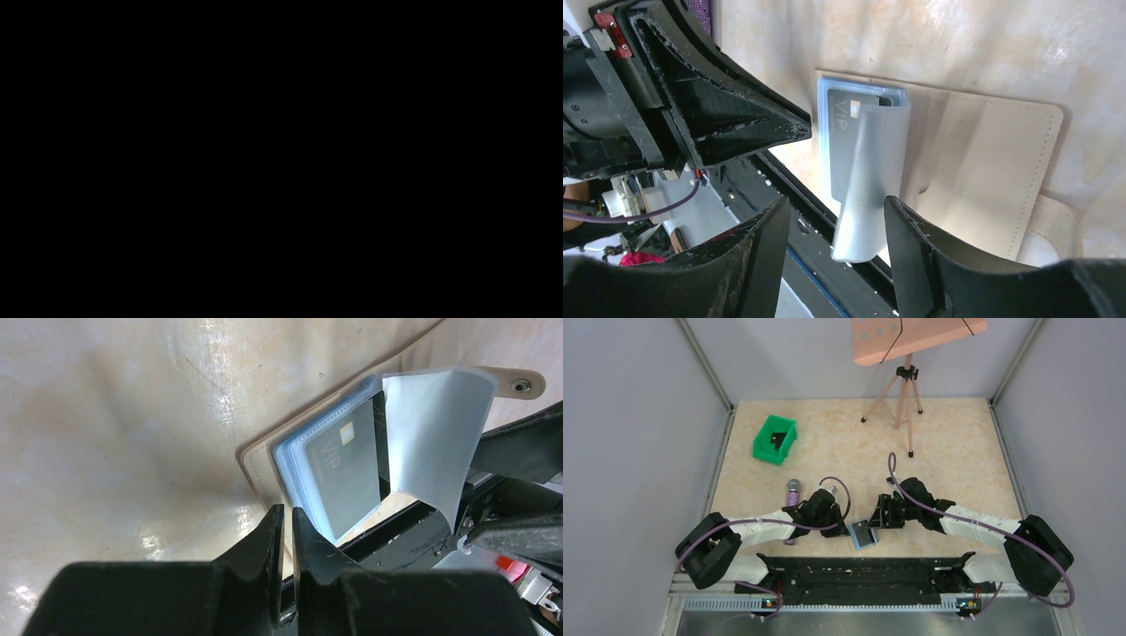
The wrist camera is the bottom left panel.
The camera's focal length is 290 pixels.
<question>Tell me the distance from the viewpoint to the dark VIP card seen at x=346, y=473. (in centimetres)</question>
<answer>16.1 centimetres</answer>
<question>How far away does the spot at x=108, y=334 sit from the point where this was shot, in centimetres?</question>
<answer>8.3 centimetres</answer>
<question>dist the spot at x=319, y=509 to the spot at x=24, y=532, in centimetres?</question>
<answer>12.5 centimetres</answer>
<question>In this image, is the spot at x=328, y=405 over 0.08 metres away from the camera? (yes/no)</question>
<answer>Yes</answer>
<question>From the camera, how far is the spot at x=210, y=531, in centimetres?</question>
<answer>14.1 centimetres</answer>
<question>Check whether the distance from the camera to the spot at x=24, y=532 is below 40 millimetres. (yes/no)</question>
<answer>No</answer>
